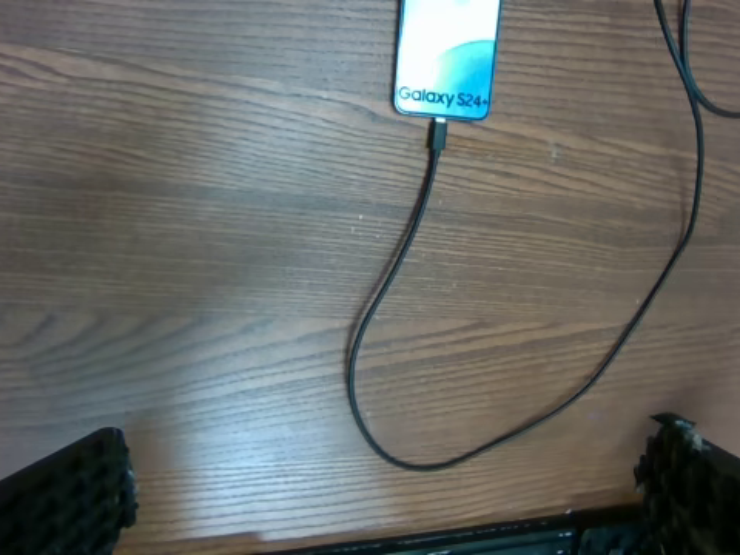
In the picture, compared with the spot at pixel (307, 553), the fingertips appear higher.
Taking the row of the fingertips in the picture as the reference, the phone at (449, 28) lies above it.
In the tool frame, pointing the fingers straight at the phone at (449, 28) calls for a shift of 5.4 cm to the right and 7.6 cm up.
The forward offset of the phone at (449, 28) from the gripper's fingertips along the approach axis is 32.2 cm.
